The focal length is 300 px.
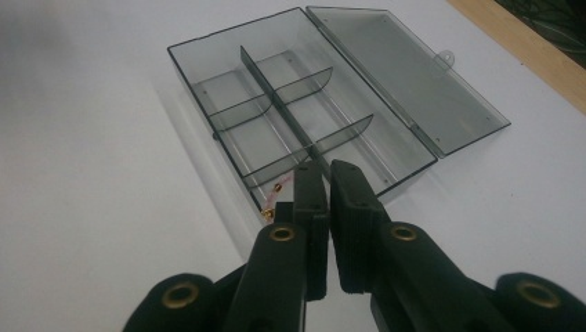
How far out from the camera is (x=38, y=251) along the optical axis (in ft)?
0.64

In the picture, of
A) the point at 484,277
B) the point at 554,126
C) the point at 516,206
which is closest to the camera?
the point at 484,277

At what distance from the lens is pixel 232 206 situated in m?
0.22

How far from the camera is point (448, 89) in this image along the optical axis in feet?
0.97

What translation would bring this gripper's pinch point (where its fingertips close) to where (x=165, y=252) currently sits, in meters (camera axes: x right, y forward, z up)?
(-0.095, 0.091, -0.052)

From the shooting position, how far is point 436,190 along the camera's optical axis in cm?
24.4

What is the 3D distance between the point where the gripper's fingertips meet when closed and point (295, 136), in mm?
145

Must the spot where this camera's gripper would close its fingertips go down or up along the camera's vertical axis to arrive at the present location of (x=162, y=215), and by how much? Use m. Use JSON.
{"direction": "down", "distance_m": 0.029}

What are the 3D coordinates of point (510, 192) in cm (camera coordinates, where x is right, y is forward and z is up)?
(18.2, 24.9, -2.3)

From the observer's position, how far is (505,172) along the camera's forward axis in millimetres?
258

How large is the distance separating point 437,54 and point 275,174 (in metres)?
0.23

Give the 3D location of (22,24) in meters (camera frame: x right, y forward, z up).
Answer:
(-0.265, 0.294, 0.139)

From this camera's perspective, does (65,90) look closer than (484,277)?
No

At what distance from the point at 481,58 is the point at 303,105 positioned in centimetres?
21.4

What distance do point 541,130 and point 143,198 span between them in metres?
0.36

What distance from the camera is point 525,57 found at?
13.99 inches

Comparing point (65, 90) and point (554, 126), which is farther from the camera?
point (554, 126)

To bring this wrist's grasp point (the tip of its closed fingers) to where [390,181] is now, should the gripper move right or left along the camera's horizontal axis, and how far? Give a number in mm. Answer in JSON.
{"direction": "right", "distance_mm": 70}

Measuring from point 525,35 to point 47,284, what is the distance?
547 millimetres

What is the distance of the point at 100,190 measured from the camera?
0.22m

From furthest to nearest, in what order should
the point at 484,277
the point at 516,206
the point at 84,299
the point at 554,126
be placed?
the point at 554,126
the point at 516,206
the point at 484,277
the point at 84,299

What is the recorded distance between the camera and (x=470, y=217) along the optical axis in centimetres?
23.5

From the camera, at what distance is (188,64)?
0.826 feet

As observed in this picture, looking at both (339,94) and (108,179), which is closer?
(108,179)

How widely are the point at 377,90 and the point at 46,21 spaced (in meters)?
0.33

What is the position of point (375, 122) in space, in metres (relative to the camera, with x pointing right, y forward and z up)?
(0.068, 0.247, 0.036)

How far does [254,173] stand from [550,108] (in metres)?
0.30
